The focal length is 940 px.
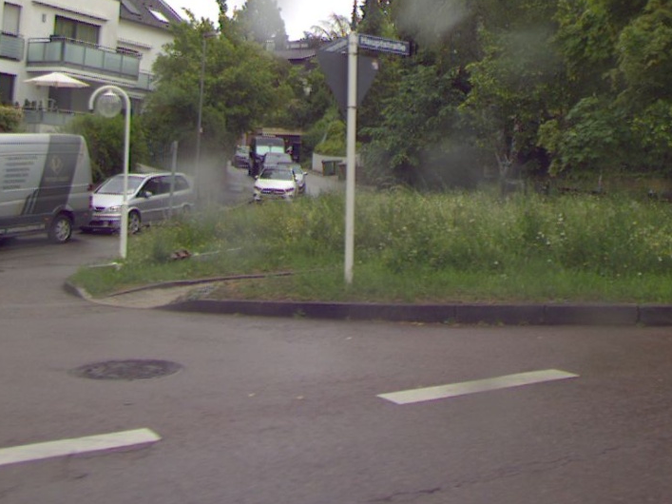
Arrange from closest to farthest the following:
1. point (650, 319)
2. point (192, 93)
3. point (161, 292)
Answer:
1. point (650, 319)
2. point (161, 292)
3. point (192, 93)

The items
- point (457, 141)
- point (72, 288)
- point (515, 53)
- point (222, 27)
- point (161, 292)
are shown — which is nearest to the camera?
point (161, 292)

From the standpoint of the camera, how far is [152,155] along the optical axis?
36638 millimetres

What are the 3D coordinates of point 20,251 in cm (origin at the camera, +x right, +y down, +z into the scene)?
(-659, -1, 1940)

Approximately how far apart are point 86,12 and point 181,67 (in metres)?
5.19

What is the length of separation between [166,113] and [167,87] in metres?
1.07

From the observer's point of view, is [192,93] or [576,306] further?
[192,93]

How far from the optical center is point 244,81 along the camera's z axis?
41.1 meters

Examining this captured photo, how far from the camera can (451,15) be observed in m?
28.2

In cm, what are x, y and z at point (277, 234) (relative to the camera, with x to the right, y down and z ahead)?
(-97, -28, 1532)

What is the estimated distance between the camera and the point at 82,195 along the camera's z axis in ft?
77.0

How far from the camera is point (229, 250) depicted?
14.5 meters

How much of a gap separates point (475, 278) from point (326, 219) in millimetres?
6878

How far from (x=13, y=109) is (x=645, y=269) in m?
25.9

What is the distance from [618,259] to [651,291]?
1166 mm

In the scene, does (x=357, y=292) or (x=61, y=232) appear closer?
(x=357, y=292)

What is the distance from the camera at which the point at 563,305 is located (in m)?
8.50

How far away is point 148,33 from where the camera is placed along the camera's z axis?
166 ft

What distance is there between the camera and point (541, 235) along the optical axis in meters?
10.4

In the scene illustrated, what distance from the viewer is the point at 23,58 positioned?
38321 mm

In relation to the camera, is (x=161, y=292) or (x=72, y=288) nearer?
(x=161, y=292)

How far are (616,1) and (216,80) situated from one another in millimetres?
29150

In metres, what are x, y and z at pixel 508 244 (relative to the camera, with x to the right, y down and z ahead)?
(1.82, -0.09, 10.06)
